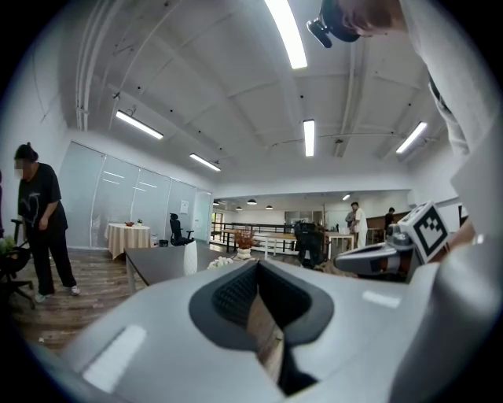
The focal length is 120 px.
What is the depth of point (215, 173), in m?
5.546
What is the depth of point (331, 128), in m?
2.624
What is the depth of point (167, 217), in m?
3.380
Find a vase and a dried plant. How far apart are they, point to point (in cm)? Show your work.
Vase: pixel (244, 253), depth ≈ 87.9 cm
Dried plant: pixel (244, 237), depth ≈ 89.5 cm
Difference across the image ≈ 13.1 cm
Depth difference = 89.5 − 87.9 = 1.6 cm
Distance = √(difference across the image² + depth difference²) = √(13.1² + 1.6²) = 13.2 cm
